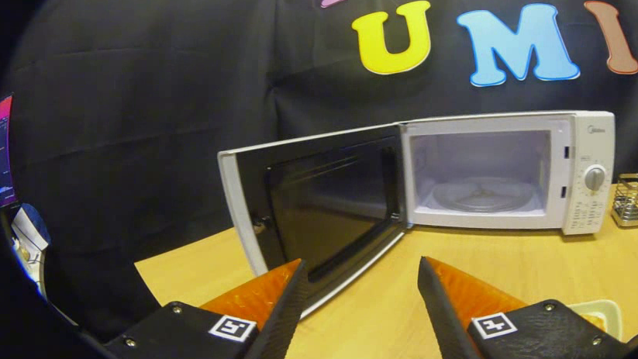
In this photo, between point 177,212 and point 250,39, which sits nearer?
point 177,212

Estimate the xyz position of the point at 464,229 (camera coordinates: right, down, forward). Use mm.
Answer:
(270, 114, 416)

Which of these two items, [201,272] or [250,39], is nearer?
[201,272]

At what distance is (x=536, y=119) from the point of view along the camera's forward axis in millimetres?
266

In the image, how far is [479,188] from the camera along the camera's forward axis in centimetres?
49.5

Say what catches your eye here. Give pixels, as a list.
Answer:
- black textured block (183, 343)

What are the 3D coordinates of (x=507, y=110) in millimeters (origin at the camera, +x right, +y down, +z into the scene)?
(521, -219, 543)

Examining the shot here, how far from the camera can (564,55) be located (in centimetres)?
35.4

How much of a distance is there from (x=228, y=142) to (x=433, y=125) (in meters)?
0.824

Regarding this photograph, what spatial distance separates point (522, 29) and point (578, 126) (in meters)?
0.490

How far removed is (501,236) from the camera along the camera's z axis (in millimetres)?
356

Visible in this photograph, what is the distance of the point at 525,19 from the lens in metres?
0.394

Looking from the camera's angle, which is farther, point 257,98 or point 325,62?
point 257,98

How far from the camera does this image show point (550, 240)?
0.289 metres

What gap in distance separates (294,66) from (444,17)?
64.9 centimetres

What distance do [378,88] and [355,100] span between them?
103 millimetres

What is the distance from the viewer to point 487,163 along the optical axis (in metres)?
0.534

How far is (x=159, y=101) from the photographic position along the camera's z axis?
29.79 inches
